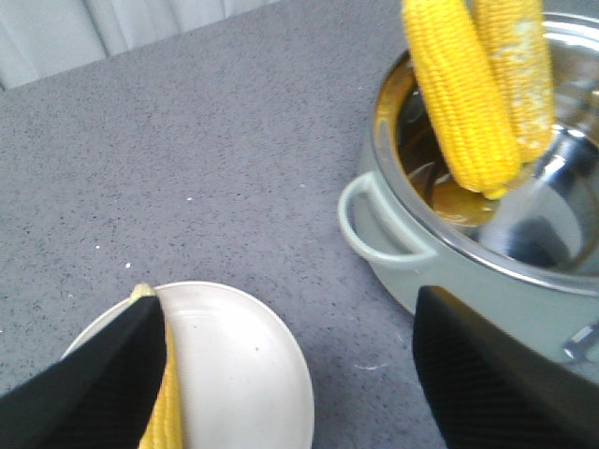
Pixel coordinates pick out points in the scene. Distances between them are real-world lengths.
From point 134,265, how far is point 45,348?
0.312 ft

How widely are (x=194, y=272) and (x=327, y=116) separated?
0.734 feet

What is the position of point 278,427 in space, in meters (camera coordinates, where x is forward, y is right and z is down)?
(0.329, -0.008, 0.158)

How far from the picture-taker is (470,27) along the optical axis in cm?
31.3

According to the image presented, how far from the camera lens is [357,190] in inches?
11.93

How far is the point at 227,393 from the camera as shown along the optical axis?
0.35m

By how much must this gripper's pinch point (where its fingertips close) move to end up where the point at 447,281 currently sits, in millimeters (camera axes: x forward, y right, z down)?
(163, 96, 17)

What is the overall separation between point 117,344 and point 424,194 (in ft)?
1.09

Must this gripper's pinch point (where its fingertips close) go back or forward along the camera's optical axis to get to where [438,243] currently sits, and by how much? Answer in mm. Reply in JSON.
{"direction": "forward", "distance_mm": 147}

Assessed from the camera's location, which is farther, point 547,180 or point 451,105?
point 547,180

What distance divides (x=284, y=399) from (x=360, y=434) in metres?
0.06

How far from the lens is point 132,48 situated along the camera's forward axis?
0.60m

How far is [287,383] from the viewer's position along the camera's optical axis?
0.34 m

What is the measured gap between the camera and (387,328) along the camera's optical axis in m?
0.37

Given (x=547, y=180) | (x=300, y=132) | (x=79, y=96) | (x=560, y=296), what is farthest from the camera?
(x=79, y=96)

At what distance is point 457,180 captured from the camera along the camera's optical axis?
35.9cm

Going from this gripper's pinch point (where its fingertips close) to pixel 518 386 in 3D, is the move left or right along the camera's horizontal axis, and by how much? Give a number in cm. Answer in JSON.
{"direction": "right", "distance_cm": 3.6}

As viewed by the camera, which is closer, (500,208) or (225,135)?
(500,208)

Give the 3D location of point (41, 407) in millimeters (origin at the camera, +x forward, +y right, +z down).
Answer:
(70, -38, 31)

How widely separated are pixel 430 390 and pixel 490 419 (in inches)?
1.12

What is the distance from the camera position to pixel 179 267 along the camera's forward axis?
0.42 metres

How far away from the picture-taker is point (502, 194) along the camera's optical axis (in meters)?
0.36

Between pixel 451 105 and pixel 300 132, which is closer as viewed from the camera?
pixel 451 105

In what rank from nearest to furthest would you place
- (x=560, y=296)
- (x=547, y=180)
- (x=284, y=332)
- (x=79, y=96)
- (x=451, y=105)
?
(x=560, y=296), (x=451, y=105), (x=284, y=332), (x=547, y=180), (x=79, y=96)

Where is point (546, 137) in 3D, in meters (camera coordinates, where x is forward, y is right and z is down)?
(0.362, 0.198, -0.052)

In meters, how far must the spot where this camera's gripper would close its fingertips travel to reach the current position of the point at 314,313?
0.27

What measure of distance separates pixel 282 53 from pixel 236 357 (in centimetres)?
37.5
